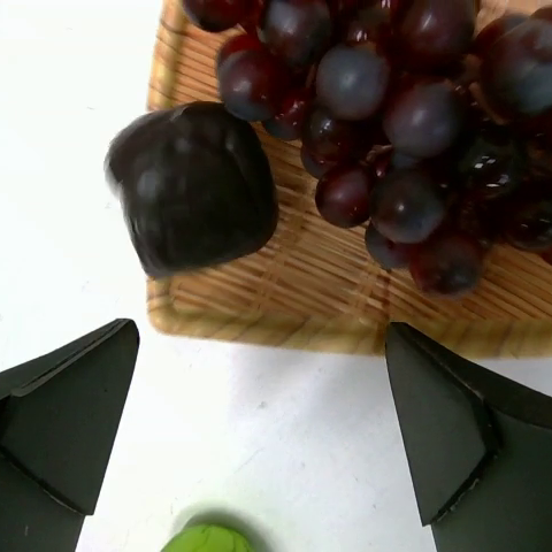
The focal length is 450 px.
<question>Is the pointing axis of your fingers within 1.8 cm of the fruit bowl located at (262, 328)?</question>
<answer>no</answer>
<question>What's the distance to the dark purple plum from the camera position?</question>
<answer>roughly 13.4 cm</answer>
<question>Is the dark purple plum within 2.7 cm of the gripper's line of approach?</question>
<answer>no</answer>
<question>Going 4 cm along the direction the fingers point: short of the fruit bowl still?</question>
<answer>no</answer>
